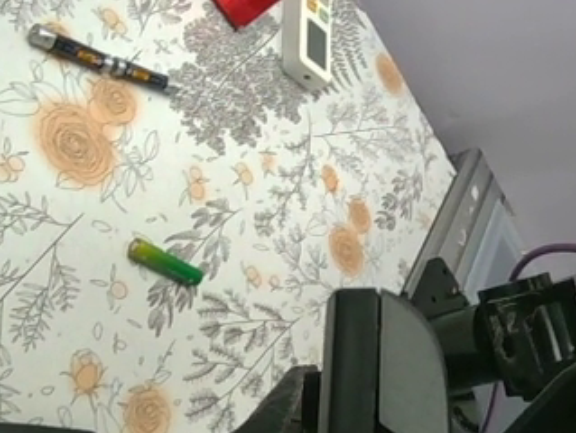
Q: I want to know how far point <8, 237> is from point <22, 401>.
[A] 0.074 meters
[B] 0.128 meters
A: A
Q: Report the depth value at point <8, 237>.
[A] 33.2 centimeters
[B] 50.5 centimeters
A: A
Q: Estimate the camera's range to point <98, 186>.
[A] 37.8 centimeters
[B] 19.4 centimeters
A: A
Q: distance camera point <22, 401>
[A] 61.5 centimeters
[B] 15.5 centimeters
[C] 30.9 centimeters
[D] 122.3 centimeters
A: C
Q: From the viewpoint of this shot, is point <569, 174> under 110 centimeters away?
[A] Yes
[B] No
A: A
